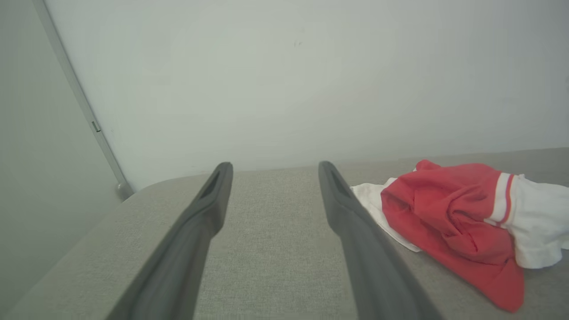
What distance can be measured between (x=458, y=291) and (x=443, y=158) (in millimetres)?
309

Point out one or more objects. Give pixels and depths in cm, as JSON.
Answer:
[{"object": "thin grey strip", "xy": [81, 95], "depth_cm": 62.8}, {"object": "garment", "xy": [445, 213], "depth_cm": 20.3}]

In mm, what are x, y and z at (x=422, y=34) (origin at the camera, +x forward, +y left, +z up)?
(510, -339, 286)

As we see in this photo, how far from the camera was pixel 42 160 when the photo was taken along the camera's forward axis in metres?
0.517

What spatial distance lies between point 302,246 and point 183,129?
1.810 feet

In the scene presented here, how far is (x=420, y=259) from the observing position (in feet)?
0.752

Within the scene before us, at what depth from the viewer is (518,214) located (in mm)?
187

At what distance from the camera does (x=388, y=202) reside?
0.275 m

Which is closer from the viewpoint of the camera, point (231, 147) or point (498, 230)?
point (498, 230)

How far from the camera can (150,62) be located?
0.590 meters

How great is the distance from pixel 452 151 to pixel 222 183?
0.742 meters

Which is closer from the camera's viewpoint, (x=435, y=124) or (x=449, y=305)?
(x=449, y=305)

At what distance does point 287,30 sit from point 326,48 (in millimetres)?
106

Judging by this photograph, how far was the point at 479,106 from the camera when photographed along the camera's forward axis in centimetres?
56.1

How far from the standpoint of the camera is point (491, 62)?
516 mm

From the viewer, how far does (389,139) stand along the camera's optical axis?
2.034 feet

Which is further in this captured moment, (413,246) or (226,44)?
(226,44)

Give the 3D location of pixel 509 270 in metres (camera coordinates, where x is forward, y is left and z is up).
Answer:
(0.185, -0.208, -0.108)
